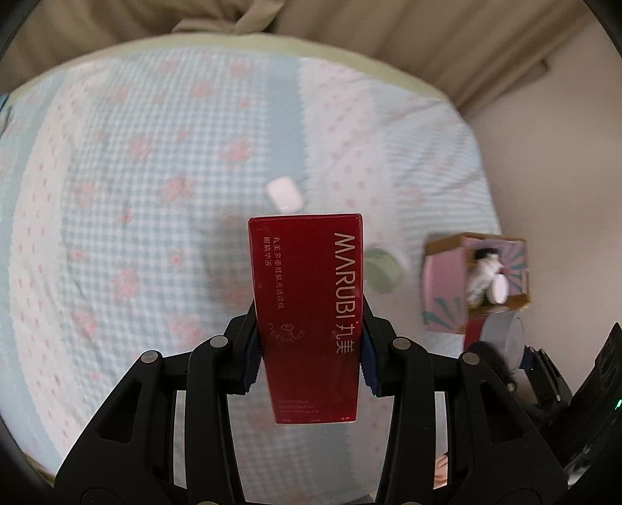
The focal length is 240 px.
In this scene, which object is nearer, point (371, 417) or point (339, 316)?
point (339, 316)

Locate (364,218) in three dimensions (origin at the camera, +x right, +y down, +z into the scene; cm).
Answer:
(8.7, -3.7, 38.4)

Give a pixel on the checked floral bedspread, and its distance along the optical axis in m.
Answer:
(136, 194), 0.264 m

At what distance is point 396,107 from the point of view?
0.478 meters

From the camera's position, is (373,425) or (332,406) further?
(373,425)

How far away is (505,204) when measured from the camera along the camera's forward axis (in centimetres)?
64.5

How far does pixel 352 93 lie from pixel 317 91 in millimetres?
86

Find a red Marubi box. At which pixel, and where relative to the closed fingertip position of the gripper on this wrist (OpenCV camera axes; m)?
(308, 295), offset (-0.001, -0.013, -0.037)

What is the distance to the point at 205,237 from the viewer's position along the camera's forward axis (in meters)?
0.292

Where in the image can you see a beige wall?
(551, 155)

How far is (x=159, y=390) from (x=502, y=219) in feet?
3.190

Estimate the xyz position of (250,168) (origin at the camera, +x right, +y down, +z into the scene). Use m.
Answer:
(-0.089, -0.107, 0.335)

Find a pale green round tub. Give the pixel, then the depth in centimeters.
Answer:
[383,270], 32.0 centimeters

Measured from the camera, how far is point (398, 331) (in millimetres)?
363

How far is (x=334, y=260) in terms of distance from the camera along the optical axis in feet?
0.304

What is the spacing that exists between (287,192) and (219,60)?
0.325m

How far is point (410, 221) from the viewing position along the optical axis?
0.416 meters

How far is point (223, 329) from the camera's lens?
27.7cm

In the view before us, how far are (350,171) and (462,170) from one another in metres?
0.358

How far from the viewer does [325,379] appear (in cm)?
9.5

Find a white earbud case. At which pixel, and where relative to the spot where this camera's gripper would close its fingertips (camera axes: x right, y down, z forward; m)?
(284, 192), offset (-0.038, -0.103, 0.206)

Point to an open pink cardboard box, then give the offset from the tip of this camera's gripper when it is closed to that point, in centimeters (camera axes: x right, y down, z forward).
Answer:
(476, 283), offset (31.8, 4.8, 24.4)
